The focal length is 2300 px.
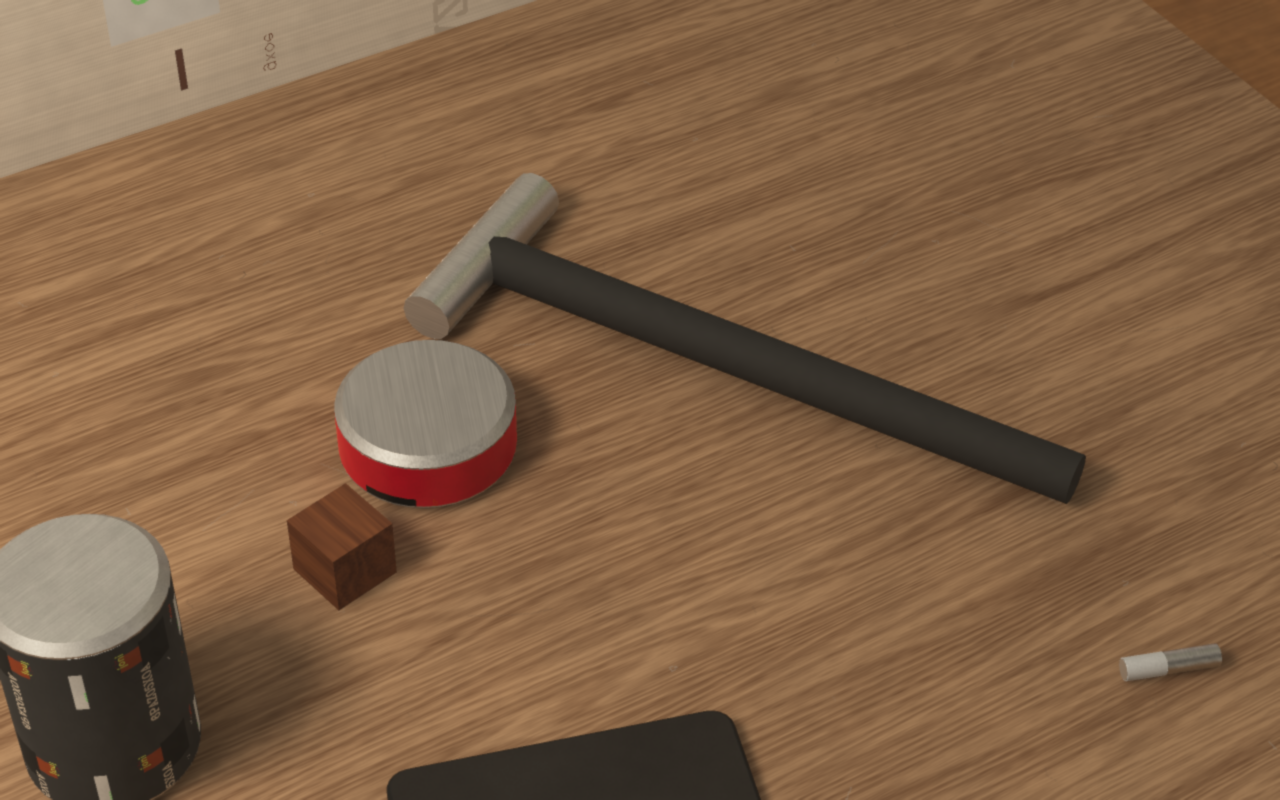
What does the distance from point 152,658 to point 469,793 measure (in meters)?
0.145

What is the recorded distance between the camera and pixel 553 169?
125.2 centimetres

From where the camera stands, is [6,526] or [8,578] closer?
[8,578]

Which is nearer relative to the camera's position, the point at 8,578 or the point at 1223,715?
the point at 8,578

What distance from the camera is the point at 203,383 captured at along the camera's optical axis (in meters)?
1.131

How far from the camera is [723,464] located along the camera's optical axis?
1098 mm

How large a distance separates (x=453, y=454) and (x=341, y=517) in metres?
0.062

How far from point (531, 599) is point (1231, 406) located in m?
0.364

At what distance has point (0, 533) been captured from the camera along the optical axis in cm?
105.9

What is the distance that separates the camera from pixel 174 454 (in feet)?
3.597

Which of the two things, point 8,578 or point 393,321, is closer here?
point 8,578

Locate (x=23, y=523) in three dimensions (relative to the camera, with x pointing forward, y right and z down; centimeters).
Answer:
(106.4, -28.6, 5.7)

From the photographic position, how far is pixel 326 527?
102.1 cm

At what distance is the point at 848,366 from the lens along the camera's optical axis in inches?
43.81

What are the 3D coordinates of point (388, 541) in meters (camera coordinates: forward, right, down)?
(1.028, -0.113, 0.063)

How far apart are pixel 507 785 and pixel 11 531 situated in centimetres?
27.6

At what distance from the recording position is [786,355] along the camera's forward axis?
1.115 metres
